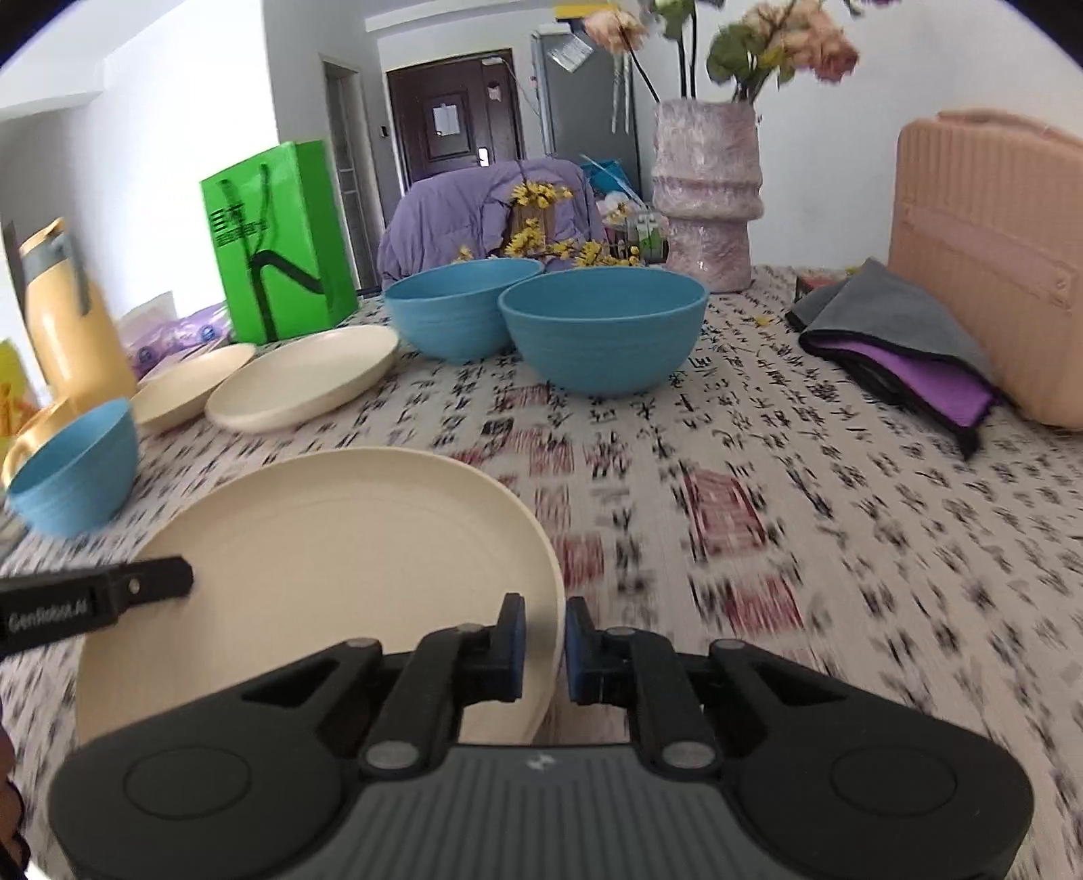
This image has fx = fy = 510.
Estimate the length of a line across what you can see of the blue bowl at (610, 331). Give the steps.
Actual size ≈ 12.8 cm
Edges: (510, 331), (699, 331)
Size in pixels = 699 − 510 = 189 px
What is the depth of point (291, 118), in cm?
216.2
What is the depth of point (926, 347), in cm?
28.8
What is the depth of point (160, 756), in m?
0.044
